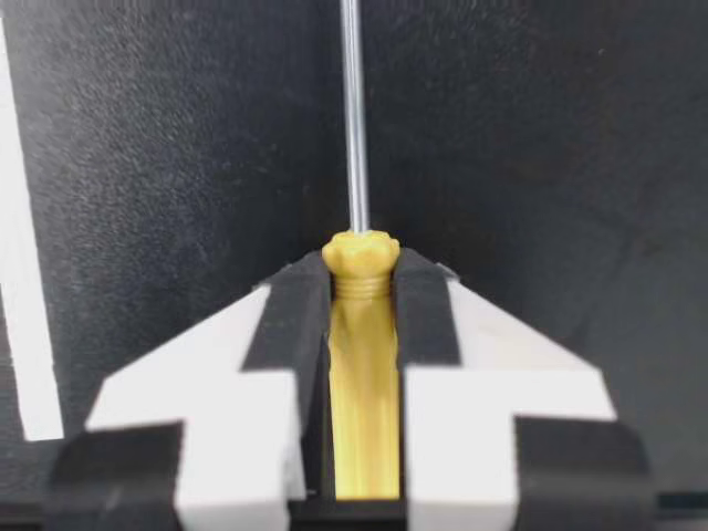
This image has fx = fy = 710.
I want to know how far the handle at pixel [364, 366] is from the camera.
Answer:
0.124 m.
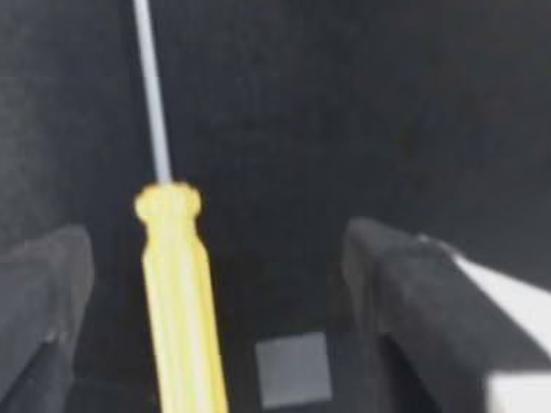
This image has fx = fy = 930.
I want to know how far the spot at [373, 132] is from the camera.
Answer:
0.276 m.
